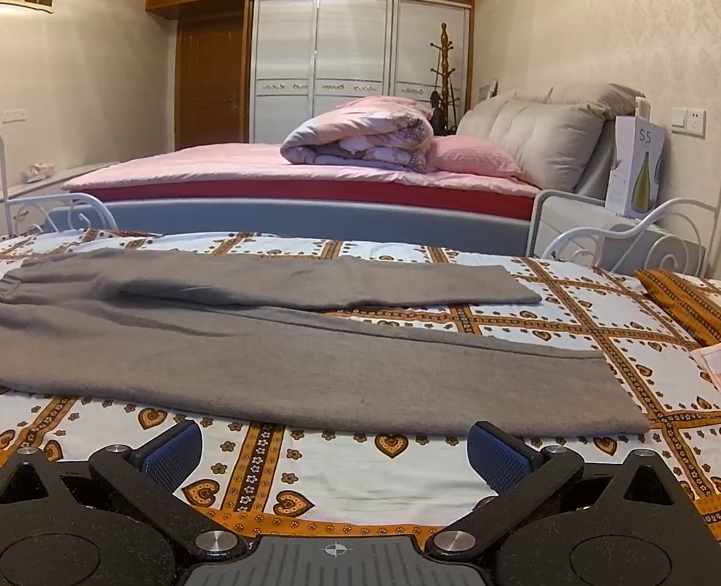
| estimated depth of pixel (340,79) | 3.54 m |
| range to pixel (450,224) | 1.29 m |
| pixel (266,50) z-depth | 3.44 m |
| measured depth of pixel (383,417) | 0.32 m |
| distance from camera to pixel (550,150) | 1.30 m |
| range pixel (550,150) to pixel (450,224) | 0.50 m |
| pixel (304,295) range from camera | 0.53 m |
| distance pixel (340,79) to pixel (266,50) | 0.81 m |
